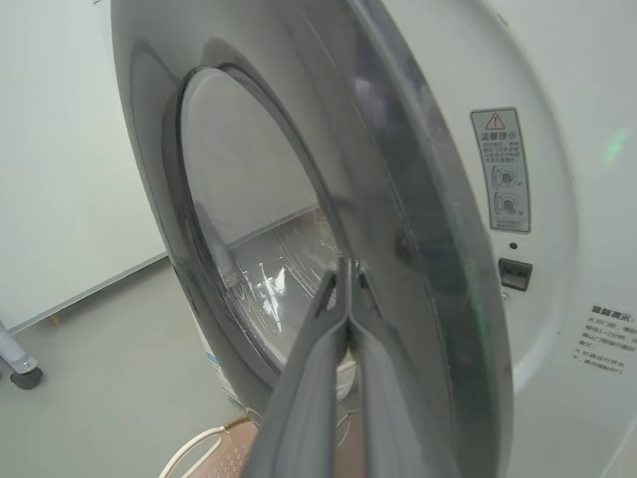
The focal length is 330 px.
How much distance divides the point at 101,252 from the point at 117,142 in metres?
0.32

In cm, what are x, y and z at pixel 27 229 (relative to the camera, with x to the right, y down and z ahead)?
(-74.2, -2.4, 84.1)

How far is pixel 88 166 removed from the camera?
909 mm

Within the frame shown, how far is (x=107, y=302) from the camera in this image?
42.16 inches

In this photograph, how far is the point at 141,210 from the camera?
40.86 inches

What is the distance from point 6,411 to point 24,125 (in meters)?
0.67

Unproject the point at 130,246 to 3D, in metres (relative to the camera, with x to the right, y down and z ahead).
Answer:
(-0.587, 0.024, 1.034)

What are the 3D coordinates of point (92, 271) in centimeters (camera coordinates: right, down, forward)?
(-66.9, 9.5, 97.4)

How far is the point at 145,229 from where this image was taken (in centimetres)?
105.9

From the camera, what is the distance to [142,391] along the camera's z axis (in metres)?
0.71

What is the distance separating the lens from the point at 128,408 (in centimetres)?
66.9

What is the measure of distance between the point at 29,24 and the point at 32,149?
27.6cm

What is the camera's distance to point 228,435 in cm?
43.3

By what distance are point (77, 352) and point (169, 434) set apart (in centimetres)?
44.4

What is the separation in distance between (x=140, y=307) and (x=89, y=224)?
27.9 cm

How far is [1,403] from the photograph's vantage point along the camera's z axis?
0.73 metres

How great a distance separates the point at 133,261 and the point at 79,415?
49.2 cm

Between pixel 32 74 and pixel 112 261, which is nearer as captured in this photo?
pixel 32 74

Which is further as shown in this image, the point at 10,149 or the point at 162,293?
the point at 162,293

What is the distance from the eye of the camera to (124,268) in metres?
1.03

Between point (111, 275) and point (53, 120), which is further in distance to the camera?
point (111, 275)
